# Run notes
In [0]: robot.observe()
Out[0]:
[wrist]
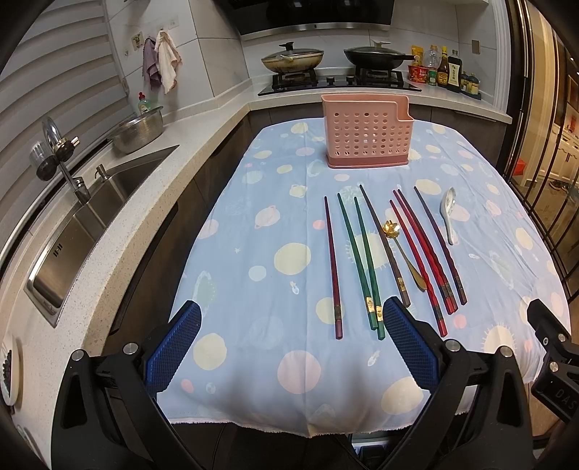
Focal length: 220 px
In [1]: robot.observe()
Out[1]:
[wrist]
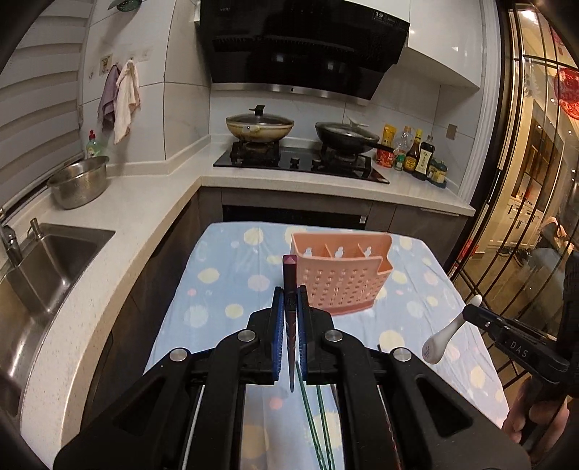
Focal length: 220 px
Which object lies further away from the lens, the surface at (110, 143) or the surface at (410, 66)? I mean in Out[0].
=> The surface at (410, 66)
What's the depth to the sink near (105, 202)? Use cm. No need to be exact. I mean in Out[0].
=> About 58 centimetres
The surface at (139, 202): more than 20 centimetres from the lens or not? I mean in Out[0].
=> Yes
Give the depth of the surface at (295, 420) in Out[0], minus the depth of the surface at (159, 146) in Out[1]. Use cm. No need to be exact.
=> -50 centimetres
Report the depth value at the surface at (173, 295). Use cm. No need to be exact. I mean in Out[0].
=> About 41 centimetres
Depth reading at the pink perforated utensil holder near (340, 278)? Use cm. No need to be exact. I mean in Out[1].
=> About 34 centimetres
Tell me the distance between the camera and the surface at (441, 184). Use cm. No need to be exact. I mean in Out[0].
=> About 36 centimetres
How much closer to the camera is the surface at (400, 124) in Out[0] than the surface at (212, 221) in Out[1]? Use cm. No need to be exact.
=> 51 centimetres
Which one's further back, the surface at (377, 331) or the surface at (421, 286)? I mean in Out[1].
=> The surface at (421, 286)
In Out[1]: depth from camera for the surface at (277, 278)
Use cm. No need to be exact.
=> About 46 centimetres
